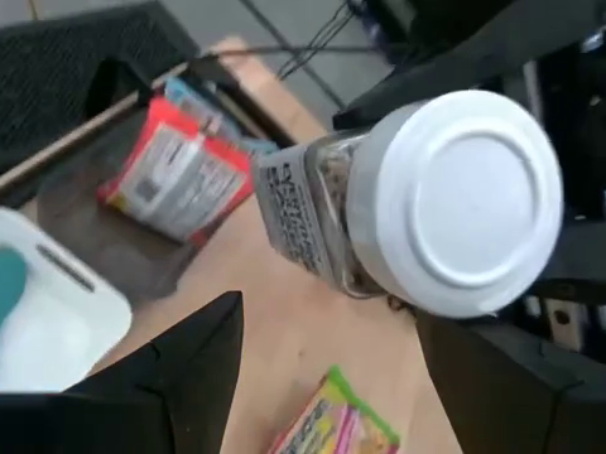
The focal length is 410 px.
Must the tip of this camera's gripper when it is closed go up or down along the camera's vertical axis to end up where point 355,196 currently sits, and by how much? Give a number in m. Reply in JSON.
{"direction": "up", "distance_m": 0.026}

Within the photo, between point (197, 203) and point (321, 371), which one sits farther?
point (321, 371)

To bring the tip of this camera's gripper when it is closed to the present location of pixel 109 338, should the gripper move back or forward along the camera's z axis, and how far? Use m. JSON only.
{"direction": "forward", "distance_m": 0.205}

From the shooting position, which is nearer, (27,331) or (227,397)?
(227,397)

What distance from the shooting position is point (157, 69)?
88.3cm

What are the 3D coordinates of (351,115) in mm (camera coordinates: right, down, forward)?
(12, -29, 105)

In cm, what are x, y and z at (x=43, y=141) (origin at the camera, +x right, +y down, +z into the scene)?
(-43.6, -14.3, 66.8)

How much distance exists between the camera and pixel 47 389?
322mm

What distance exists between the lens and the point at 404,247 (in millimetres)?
77

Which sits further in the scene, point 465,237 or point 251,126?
point 251,126

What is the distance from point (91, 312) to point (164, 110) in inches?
7.16

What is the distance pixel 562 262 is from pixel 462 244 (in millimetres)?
74

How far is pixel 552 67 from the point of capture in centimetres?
14.0

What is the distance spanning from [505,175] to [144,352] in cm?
7.4

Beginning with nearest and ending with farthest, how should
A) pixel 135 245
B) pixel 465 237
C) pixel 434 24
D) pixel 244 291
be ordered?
1. pixel 465 237
2. pixel 434 24
3. pixel 135 245
4. pixel 244 291

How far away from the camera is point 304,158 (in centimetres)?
10.2

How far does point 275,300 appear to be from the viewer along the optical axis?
512mm

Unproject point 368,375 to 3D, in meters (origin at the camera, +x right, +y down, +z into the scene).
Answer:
(0.088, 0.203, 0.558)

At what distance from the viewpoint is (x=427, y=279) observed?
0.078 metres

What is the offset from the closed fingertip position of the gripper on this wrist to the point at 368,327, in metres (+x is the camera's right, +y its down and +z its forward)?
(0.087, 0.126, 0.487)

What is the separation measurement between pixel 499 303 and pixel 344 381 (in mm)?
386

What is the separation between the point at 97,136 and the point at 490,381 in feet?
1.410

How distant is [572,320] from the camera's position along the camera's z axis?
6.12 inches

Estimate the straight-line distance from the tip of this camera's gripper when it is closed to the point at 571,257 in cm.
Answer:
8.1

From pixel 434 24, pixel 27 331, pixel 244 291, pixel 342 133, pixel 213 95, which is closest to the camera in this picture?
pixel 342 133

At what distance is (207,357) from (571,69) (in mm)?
143

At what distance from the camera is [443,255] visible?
78 millimetres
